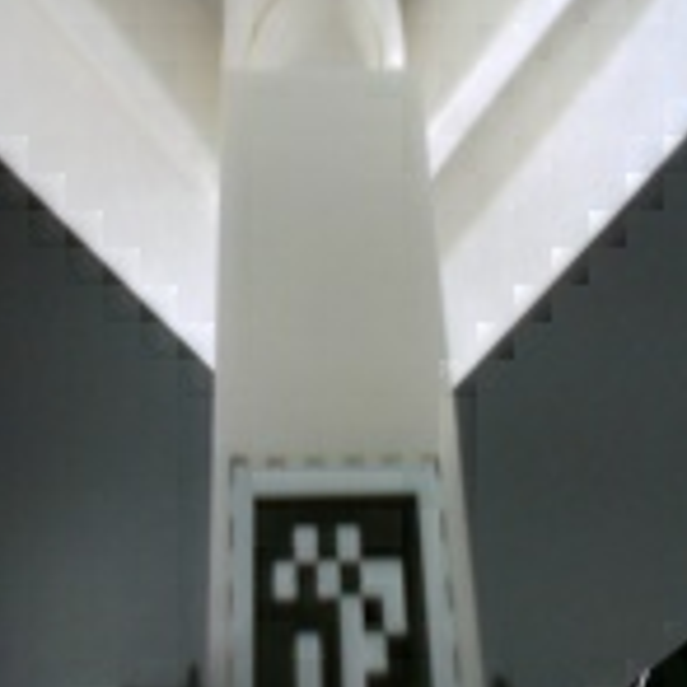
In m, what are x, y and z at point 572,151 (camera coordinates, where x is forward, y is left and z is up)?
(0.143, -0.043, 0.020)

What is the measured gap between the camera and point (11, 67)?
125 millimetres

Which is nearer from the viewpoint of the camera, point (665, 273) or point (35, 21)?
point (35, 21)

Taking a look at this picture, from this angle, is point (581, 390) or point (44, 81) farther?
point (581, 390)

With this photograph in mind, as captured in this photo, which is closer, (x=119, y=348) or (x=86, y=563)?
(x=119, y=348)

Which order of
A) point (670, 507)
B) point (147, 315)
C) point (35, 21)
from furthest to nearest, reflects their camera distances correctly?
point (670, 507)
point (147, 315)
point (35, 21)

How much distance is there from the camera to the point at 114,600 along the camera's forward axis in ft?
0.803

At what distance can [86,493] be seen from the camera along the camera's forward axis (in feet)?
0.724

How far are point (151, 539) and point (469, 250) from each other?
12.8 centimetres

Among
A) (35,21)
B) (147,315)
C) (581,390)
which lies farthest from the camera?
(581,390)

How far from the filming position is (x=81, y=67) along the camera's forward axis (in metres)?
0.127

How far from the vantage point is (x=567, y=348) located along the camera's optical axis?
0.213 meters

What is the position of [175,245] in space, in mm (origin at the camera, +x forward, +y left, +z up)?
(145, 33, 11)

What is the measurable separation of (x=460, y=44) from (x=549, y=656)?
0.179 meters

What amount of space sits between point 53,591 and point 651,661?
22.1 centimetres

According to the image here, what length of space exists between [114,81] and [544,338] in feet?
0.424

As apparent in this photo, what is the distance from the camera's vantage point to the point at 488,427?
0.224 meters

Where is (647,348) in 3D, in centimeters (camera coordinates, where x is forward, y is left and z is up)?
(21.6, -8.6, -0.1)

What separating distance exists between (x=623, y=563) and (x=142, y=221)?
18.8cm

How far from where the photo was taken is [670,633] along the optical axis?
0.283m

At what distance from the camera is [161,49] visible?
132 millimetres

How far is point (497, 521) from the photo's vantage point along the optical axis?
0.244 meters

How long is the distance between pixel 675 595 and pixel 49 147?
0.233 meters
